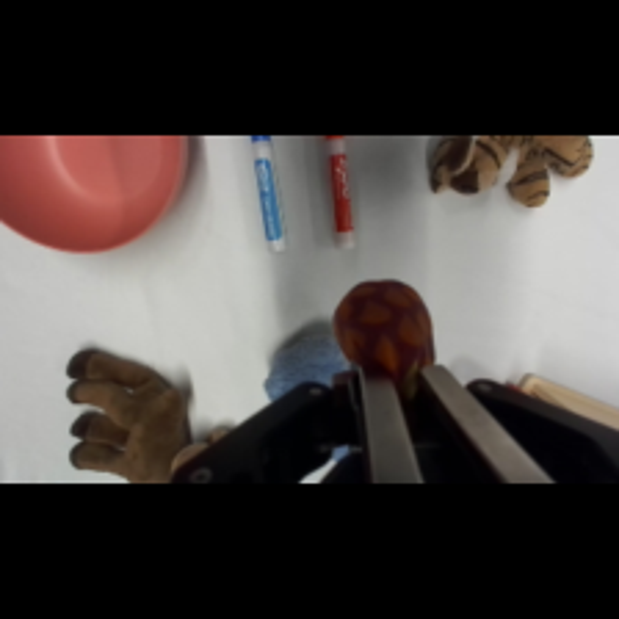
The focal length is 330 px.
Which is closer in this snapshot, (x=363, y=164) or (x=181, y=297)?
(x=363, y=164)

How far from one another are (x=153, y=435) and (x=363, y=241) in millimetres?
276

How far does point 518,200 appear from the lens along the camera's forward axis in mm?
299

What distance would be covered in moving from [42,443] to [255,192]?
0.372 metres

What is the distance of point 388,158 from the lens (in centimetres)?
29.8

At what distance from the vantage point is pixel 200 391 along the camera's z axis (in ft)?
1.193

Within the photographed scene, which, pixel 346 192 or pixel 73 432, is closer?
pixel 346 192

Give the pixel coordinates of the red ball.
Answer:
[385,321]

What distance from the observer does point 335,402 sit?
4.44 inches

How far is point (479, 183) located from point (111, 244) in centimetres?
29.0

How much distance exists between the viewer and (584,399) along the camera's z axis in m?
0.364

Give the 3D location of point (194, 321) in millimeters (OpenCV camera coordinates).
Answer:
(-118, 8, 341)

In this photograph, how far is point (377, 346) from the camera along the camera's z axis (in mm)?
118

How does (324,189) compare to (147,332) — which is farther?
(147,332)

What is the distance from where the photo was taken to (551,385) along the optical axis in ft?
1.178

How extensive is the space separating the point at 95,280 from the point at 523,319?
43.1cm

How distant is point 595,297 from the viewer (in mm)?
337

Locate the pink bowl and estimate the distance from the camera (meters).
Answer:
(87, 186), 0.302 meters

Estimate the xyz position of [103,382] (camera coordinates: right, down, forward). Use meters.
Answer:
(-0.204, 0.068, 0.329)
